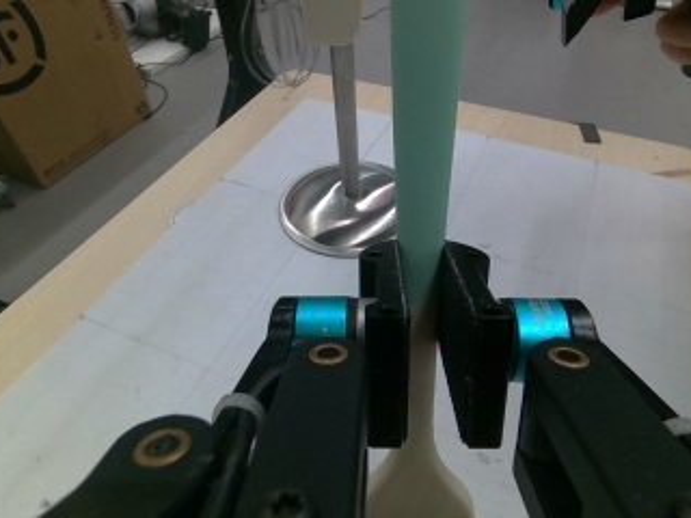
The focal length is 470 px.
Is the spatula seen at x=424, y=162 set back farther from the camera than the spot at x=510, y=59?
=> no
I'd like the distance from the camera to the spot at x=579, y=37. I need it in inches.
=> Roughly 84.2 inches from the viewpoint.
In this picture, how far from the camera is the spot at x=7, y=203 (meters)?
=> 1.526 meters from the camera.
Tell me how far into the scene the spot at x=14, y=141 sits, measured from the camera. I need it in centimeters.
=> The camera is 142.9 centimeters from the spot at x=14, y=141.
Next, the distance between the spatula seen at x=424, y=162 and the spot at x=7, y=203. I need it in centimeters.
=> About 180.1 centimeters apart.
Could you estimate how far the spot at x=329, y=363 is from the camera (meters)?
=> Somewhere near 0.067 meters.
